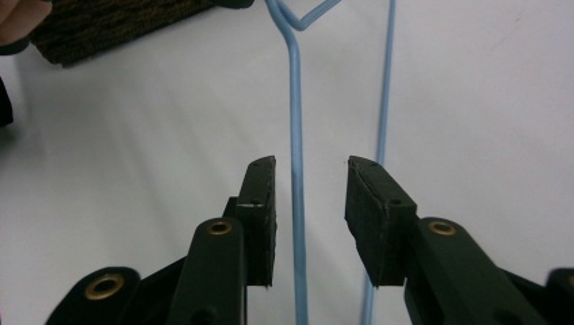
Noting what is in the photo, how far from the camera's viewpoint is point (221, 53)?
9.61 inches

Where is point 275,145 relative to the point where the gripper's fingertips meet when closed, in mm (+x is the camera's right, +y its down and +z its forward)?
(-16, -18, 83)

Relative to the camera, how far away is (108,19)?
23.6 centimetres

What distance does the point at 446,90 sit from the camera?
20.7 cm

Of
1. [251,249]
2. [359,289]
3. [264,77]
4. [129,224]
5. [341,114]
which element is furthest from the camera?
[264,77]

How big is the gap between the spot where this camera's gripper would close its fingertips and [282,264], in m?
0.067

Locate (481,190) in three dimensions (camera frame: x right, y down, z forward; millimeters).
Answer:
(113, 16, 169)

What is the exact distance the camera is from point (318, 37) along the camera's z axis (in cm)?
24.5

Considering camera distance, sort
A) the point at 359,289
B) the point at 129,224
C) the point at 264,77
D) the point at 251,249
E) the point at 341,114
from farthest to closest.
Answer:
the point at 264,77 → the point at 341,114 → the point at 129,224 → the point at 359,289 → the point at 251,249

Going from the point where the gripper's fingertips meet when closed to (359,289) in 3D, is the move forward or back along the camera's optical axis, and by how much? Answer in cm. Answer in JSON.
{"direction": "forward", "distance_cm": 3.6}

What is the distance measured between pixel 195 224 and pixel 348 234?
8.8cm

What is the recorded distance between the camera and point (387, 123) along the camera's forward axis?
19.7cm

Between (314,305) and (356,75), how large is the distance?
6.31 inches

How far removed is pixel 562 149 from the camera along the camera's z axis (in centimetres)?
17.8

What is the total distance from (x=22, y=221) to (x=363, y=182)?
21.3 centimetres

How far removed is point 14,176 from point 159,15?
0.164 metres

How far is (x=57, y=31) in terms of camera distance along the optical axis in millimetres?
226

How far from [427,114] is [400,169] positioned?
0.160 ft

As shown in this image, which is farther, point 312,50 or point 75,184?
point 312,50

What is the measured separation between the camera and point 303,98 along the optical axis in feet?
0.702

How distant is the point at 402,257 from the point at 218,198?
0.414 feet

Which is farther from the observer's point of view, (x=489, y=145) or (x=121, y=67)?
(x=121, y=67)

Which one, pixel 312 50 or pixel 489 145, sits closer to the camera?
pixel 489 145

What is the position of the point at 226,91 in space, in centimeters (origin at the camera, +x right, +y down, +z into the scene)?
(-4.5, -5.4, 22.3)

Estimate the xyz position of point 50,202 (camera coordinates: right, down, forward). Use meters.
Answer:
(-0.151, 0.026, 0.187)

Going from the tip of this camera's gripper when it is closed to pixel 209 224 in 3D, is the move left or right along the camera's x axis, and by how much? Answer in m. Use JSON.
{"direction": "left", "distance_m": 0.028}

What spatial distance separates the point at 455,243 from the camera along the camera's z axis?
0.209ft
